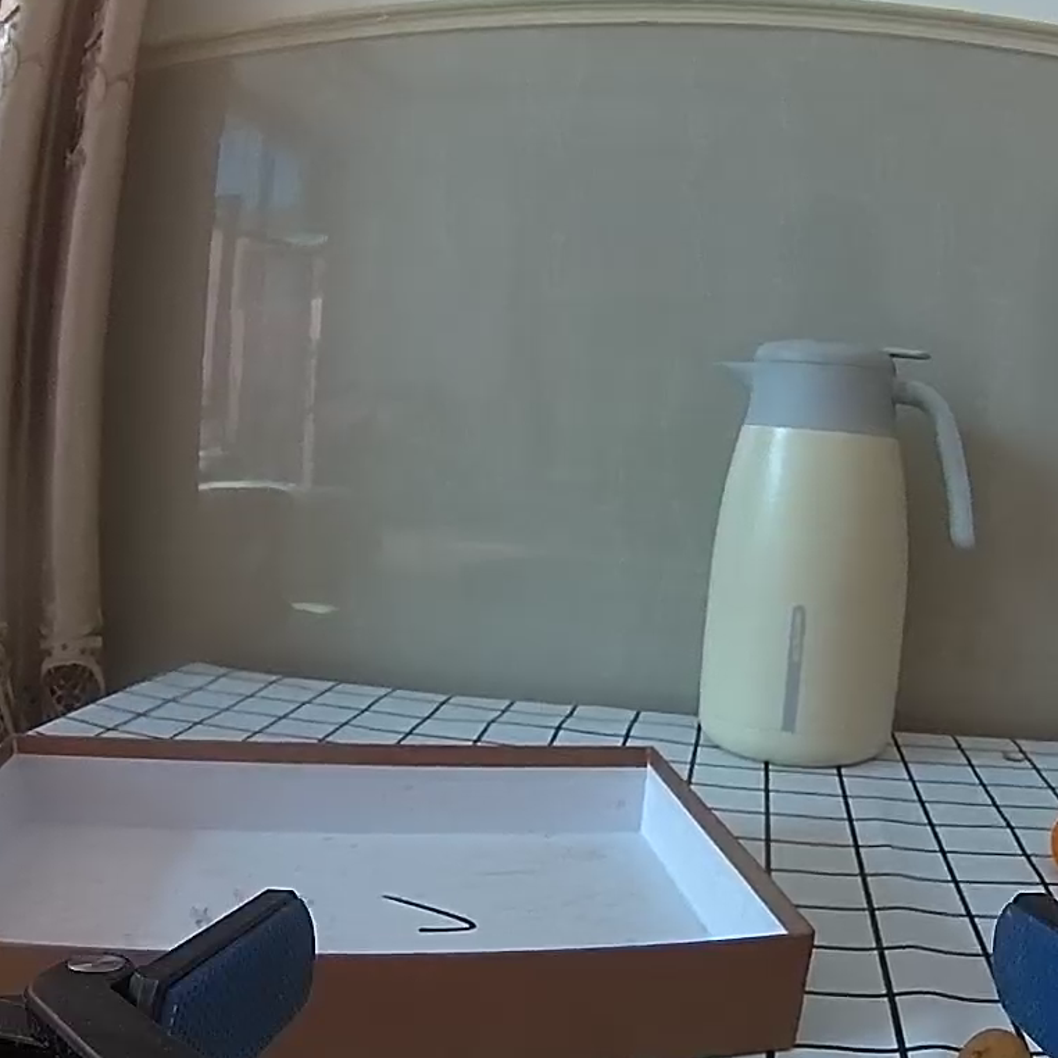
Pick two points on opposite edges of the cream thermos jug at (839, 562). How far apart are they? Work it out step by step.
Actual size ~ 27.4 cm
Edges: (823, 764), (858, 348)
Size in pixels = sqrt((858 - 823)**2 + (764 - 348)**2) = 417 px
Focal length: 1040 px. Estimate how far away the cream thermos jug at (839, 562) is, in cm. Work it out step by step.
Distance = focal length * actual size / size in pixels = 1040 * 27.4 / 417 = 68.3 cm
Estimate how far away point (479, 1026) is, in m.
0.316
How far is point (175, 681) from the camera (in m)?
0.766
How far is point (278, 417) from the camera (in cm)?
81.8
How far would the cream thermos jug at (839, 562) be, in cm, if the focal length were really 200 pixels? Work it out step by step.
Distance = focal length * actual size / size in pixels = 200 * 27.4 / 417 = 13.1 cm
